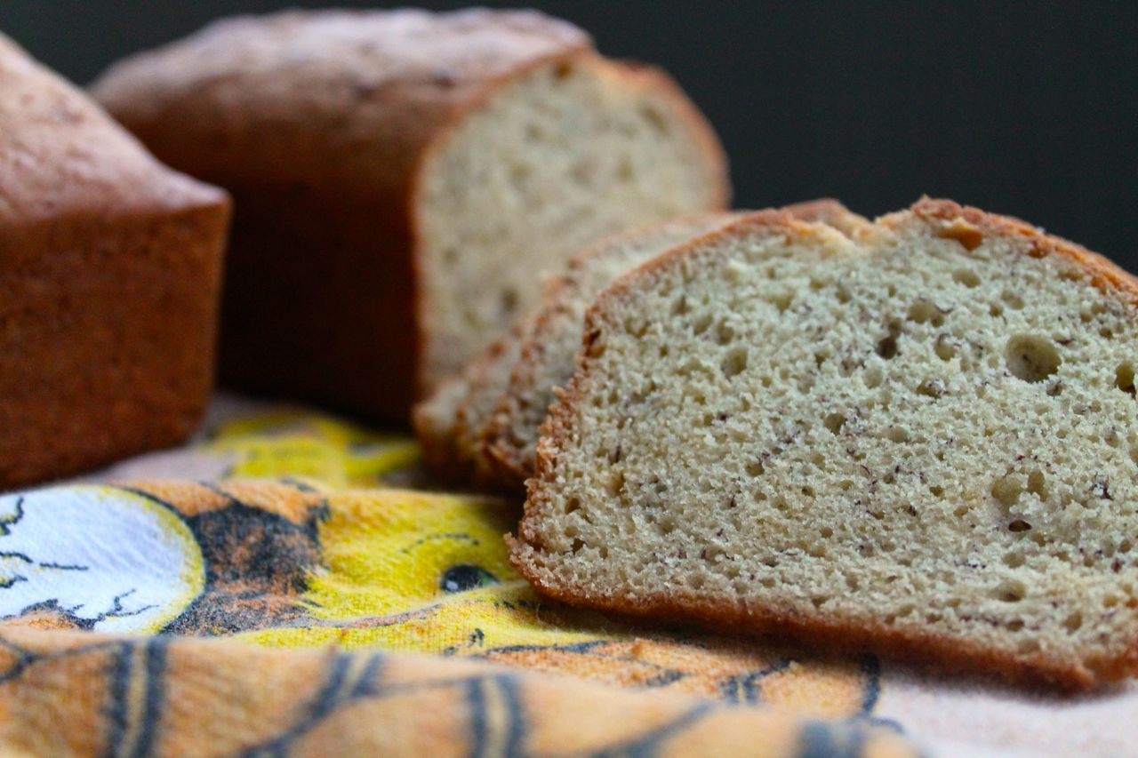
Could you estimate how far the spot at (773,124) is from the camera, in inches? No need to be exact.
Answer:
The depth is 25 inches.
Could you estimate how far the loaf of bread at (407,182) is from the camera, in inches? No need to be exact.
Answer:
The depth is 19 inches.
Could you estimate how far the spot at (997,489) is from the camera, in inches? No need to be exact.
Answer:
The depth is 14 inches.
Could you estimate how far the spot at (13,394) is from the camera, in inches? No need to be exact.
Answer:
The depth is 17 inches.
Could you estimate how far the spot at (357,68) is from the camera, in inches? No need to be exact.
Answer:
The depth is 20 inches.
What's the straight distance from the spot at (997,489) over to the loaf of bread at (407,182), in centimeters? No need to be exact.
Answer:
20 centimeters or so.
